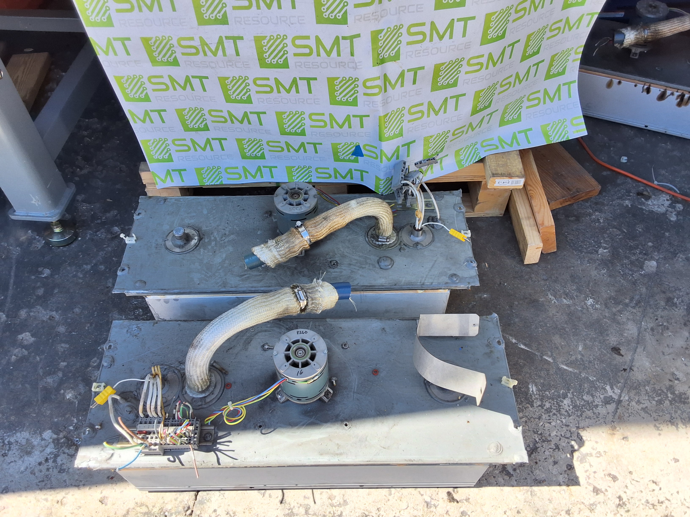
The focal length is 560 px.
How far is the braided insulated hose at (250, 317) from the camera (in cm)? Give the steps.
Opposite edges: (188, 393), (348, 283)
Physical size: about 38.3 cm
Size in pixels = sqrt((348 - 188)^2 + (393 - 283)^2) = 194 px
Distance = focal length * physical size / size in pixels = 560 * 38.3 / 194 = 110.6 cm
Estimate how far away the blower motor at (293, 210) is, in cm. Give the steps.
Opposite edges: (285, 183), (284, 233)
Physical size: about 12.3 cm
Size in pixels = sqrt((285 - 284)^2 + (233 - 183)^2) = 50 px
Distance = focal length * physical size / size in pixels = 560 * 12.3 / 50 = 137.8 cm
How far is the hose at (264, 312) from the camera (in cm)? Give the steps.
Opposite edges: (186, 384), (331, 285)
Physical size: about 34.8 cm
Size in pixels = sqrt((331 - 186)^2 + (384 - 285)^2) = 176 px
Distance = focal length * physical size / size in pixels = 560 * 34.8 / 176 = 110.7 cm
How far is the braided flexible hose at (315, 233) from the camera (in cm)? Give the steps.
Opposite edges: (251, 249), (393, 224)
Physical size: about 33.7 cm
Size in pixels = sqrt((393 - 251)^2 + (249 - 224)^2) = 144 px
Distance = focal length * physical size / size in pixels = 560 * 33.7 / 144 = 131.1 cm
